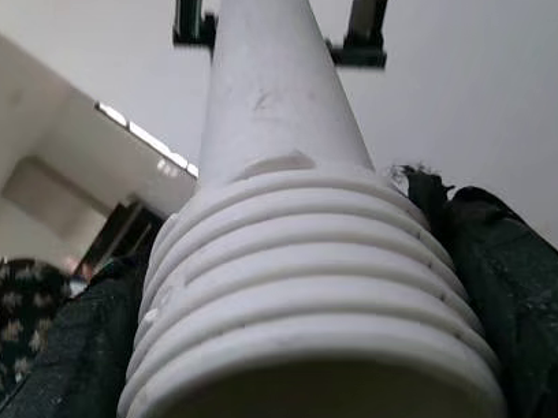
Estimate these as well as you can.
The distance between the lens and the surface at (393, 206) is 3.0in.
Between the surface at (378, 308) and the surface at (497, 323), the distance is 0.7in.
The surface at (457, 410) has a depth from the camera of 2.6in.
